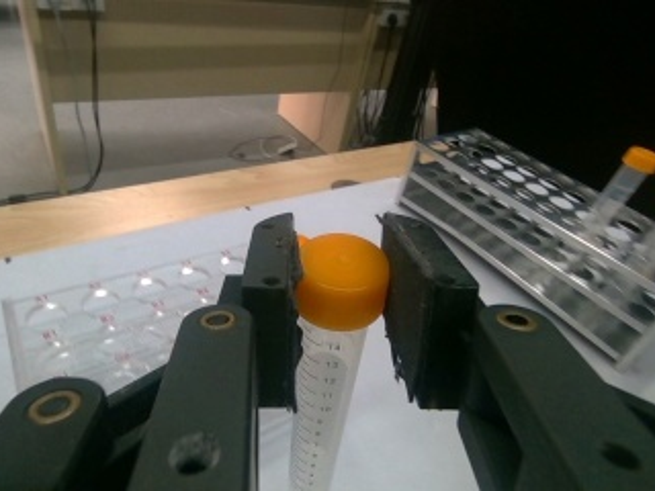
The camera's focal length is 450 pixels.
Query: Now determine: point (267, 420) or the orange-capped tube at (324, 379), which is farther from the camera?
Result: Point (267, 420), I'd say.
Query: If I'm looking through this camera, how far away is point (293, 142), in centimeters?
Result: Its depth is about 217.3cm.
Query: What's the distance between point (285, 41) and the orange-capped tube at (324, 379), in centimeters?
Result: ~161.8cm
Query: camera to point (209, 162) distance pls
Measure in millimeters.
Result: It's roughly 1855mm from the lens.
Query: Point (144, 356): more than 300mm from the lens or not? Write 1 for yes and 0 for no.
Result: 0
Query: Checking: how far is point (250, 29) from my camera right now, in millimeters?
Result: 1459mm.
